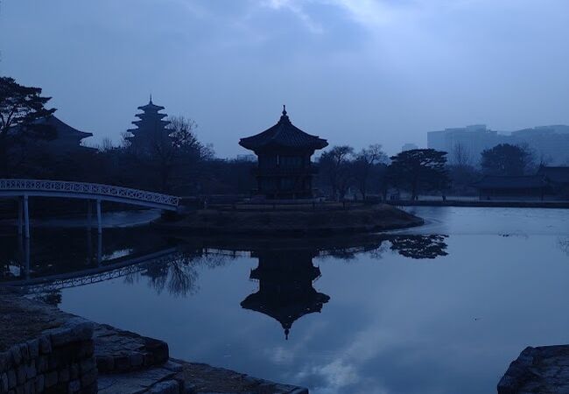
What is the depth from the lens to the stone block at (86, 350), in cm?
691.4
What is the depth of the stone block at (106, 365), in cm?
809.4
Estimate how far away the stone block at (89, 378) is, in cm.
696.1
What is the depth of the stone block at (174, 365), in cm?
858.6
